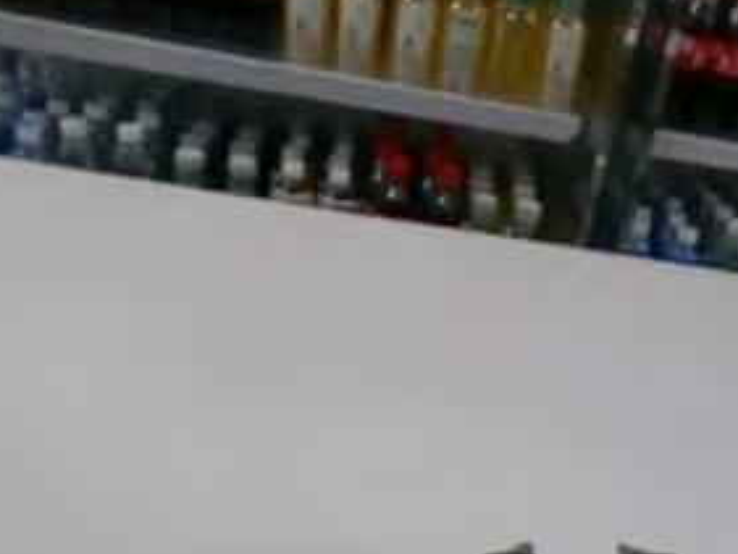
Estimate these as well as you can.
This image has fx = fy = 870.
Which lies at the greater depth: the spot at (124, 500) or the spot at (187, 379)? Format: JSON
Answer:
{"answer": "spot at (187, 379)"}
Could you estimate how much farther the spot at (623, 295) is from the camera than the spot at (101, 274), in m? Format: JSON
Answer:
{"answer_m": 0.073}
Is the camera more than 3 m away from the spot at (563, 106)? Format: JSON
Answer:
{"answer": false}
The spot at (618, 114) — depth, in m? Format: JSON
Answer:
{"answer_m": 1.192}
Estimate depth: the spot at (565, 266). In m, please. Format: JSON
Answer:
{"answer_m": 0.573}
If you measured straight from the spot at (124, 500) to the spot at (101, 274) with a ruler, what would you get, in m? Format: JSON
Answer:
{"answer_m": 0.174}
I want to know how far the spot at (623, 295) is from the spot at (563, 106). In m, please. Format: JSON
Answer:
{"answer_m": 0.804}
